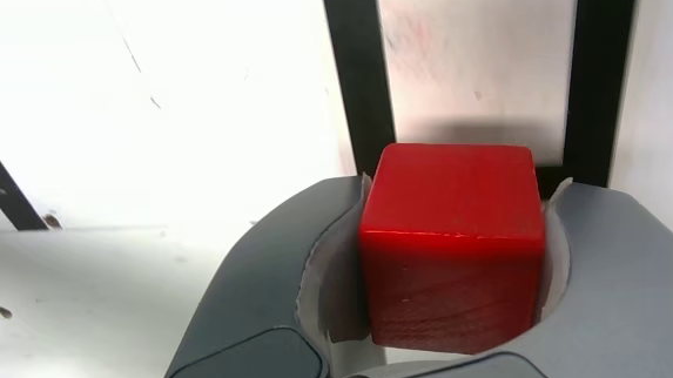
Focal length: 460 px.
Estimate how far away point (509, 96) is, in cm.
16.1
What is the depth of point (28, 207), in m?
0.23
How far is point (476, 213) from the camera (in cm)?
10.2
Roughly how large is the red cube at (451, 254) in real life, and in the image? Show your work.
Physical size ≈ 5.4 cm
Opposite edges: (449, 351), (454, 144)
Size in pixels = sqrt((454 - 449)^2 + (351 - 144)^2) = 207 px
